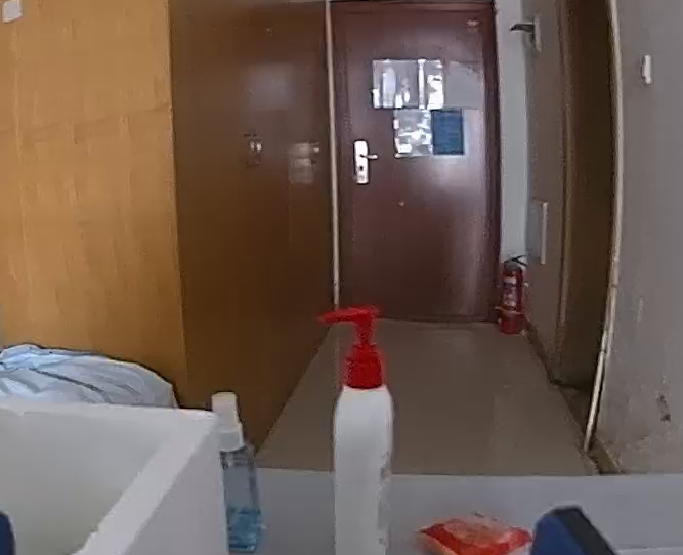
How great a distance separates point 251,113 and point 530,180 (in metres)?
2.083

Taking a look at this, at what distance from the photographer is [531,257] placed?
3551 millimetres

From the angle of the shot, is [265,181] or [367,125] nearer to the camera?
[265,181]

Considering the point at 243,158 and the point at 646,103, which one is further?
the point at 243,158

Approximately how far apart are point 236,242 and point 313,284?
4.395ft

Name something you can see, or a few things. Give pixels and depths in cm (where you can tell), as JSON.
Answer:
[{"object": "orange packet", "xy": [476, 542], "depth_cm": 43.1}, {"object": "white pump bottle", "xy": [364, 473], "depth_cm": 40.5}, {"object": "small blue spray bottle", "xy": [238, 483]}]

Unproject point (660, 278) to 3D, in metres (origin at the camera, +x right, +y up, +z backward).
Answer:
(0.896, 0.014, -1.597)

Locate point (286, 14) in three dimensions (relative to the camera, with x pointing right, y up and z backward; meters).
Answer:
(-0.221, 1.171, -2.616)

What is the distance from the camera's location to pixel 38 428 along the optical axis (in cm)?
33.7

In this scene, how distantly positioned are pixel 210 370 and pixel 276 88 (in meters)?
1.273

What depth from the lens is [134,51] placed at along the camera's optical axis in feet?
4.563

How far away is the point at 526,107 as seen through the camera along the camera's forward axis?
3.655 meters

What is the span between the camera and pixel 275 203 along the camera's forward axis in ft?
8.006

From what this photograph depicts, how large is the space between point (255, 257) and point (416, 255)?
6.243 ft

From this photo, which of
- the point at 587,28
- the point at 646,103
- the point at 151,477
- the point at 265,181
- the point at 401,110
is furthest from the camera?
the point at 401,110

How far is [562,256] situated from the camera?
9.161 ft

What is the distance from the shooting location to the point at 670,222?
153.2 cm

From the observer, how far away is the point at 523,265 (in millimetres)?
3710
